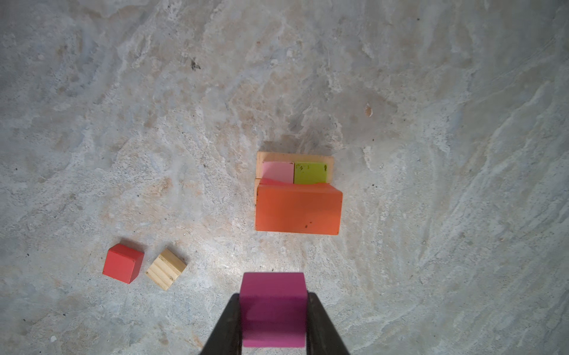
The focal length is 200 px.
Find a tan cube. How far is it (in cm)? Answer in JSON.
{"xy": [166, 269], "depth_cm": 21.5}
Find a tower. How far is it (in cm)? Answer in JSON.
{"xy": [299, 211], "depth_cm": 13.9}
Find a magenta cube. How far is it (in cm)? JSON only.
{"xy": [272, 307], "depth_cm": 8.6}
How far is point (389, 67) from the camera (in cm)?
19.2
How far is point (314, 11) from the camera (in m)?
0.185
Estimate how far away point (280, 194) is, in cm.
13.7
